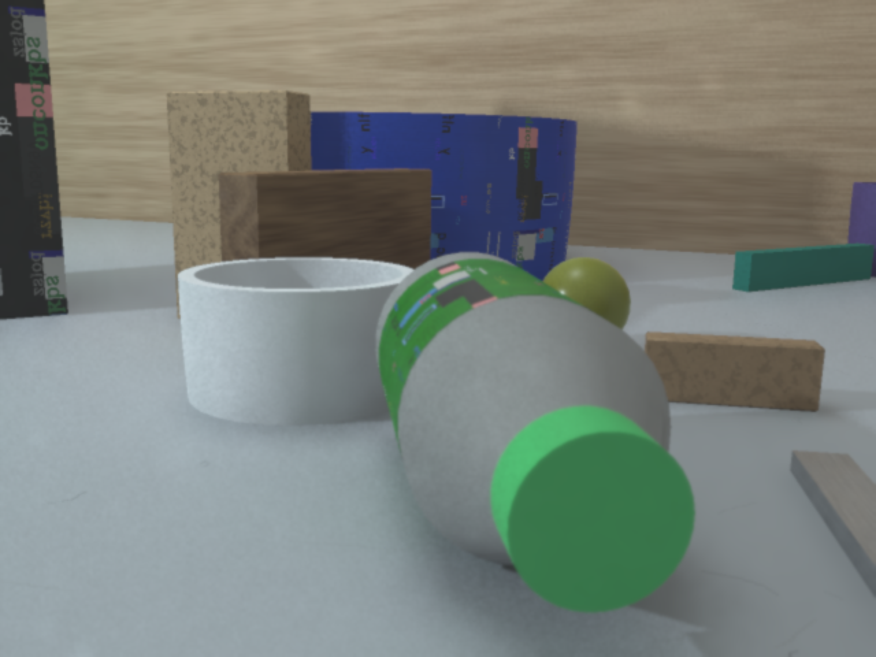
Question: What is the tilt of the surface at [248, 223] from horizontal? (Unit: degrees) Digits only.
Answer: 90

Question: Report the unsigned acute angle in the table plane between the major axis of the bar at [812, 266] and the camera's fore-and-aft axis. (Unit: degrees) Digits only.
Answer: 59

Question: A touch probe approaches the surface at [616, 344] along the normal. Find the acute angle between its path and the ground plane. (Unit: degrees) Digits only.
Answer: 48

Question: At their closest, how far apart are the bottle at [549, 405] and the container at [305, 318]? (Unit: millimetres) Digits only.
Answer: 13

